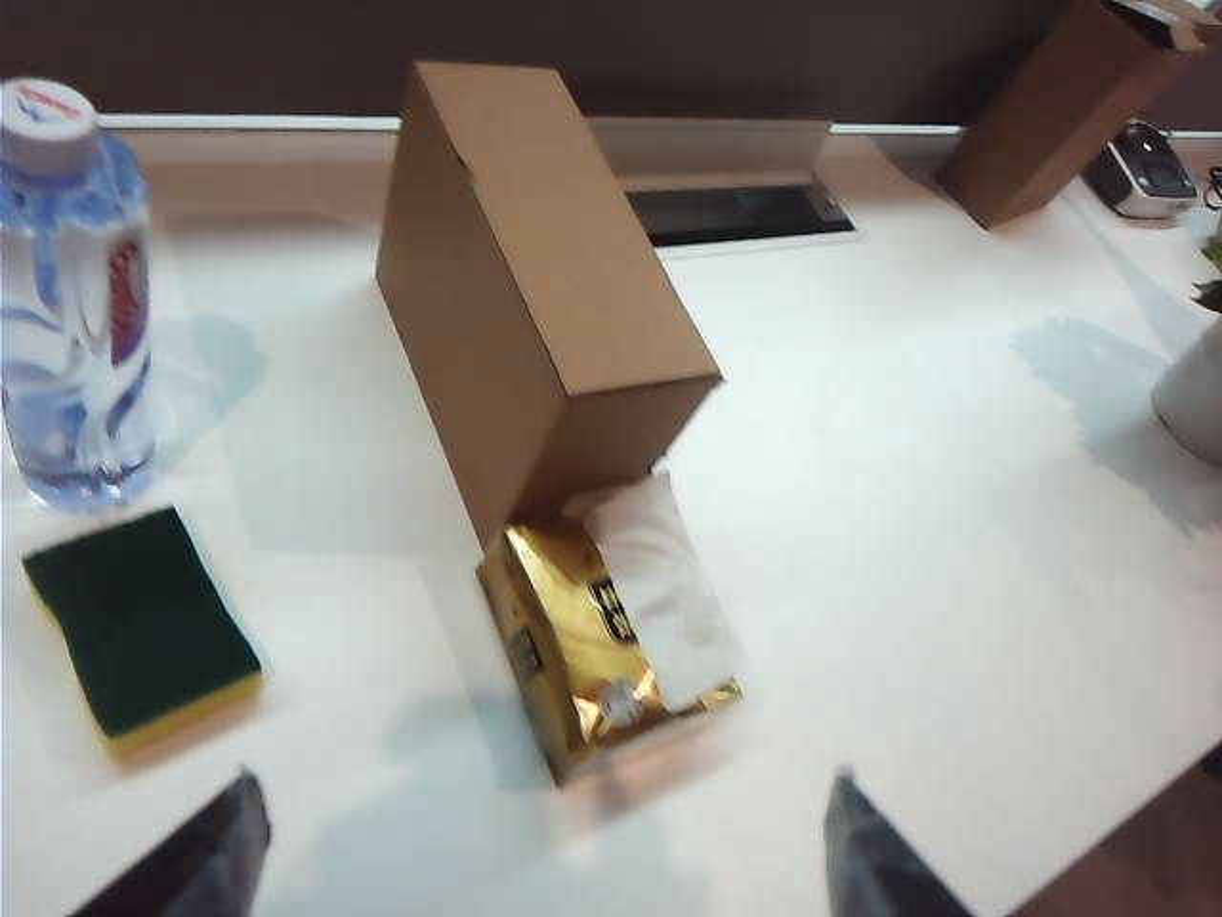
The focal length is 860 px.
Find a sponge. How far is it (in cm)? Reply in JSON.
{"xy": [159, 650], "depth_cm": 40.7}
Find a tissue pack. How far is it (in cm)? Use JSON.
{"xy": [583, 669], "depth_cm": 44.9}
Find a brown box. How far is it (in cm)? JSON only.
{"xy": [562, 362], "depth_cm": 40.3}
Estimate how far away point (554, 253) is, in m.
0.441
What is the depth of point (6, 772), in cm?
38.2
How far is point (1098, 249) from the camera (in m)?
1.100
